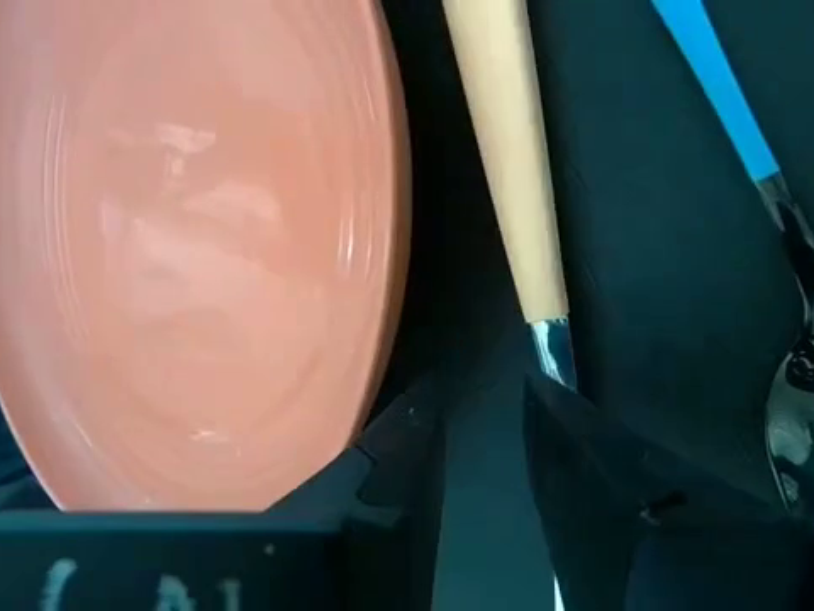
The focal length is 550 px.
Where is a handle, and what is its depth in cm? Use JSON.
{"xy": [518, 160], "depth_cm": 12.3}
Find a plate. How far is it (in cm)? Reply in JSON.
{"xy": [185, 153], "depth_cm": 19.9}
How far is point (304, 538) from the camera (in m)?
0.035
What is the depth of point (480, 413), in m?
0.150
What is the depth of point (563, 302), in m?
0.127
